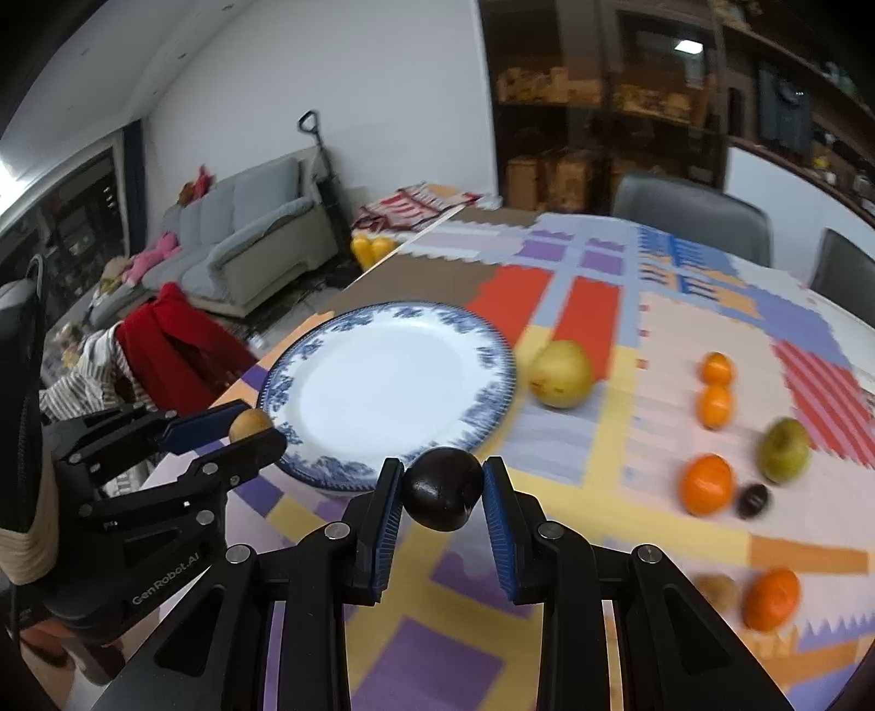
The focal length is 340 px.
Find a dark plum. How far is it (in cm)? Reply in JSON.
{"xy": [443, 488], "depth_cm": 10.4}
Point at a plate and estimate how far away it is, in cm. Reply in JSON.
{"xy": [307, 350], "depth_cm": 30.8}
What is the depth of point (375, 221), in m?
1.247
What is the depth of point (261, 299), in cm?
167.8
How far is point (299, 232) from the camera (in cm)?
171.0
